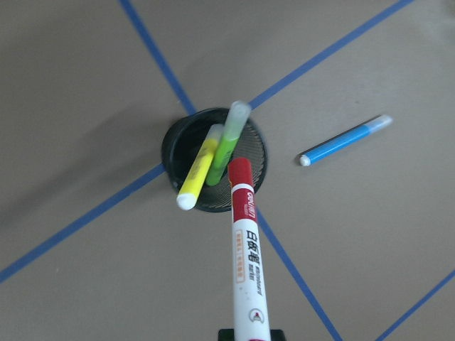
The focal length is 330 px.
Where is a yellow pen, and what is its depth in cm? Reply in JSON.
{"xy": [187, 198], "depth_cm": 25.4}
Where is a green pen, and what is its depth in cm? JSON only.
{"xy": [240, 109], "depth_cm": 25.5}
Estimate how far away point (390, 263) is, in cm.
49.4
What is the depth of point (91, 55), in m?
0.346
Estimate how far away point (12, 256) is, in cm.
33.7
